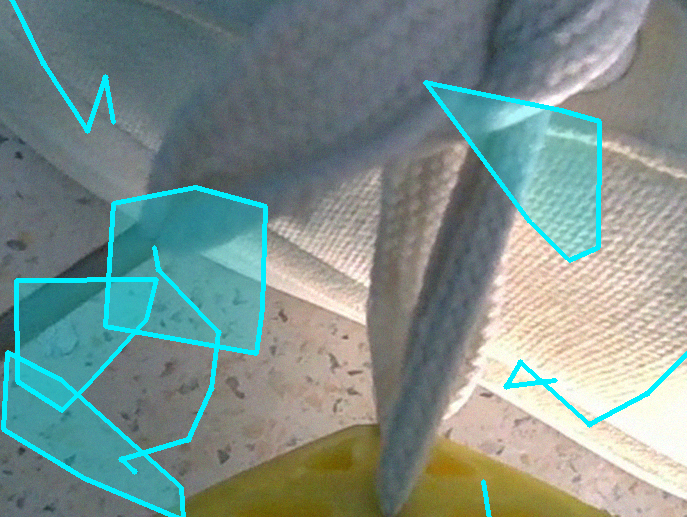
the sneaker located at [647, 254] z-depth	7.2 centimeters
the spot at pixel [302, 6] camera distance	6.2 centimeters
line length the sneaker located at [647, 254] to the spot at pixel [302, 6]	4.4 centimeters
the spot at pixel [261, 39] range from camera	6.3 centimeters
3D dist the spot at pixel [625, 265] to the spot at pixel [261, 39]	4.5 centimeters
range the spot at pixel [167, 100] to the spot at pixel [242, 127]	3.9 centimeters
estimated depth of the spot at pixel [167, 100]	9.9 centimeters
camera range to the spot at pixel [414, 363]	7.5 centimeters
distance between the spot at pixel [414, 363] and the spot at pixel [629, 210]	2.8 centimeters
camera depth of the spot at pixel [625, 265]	7.4 centimeters
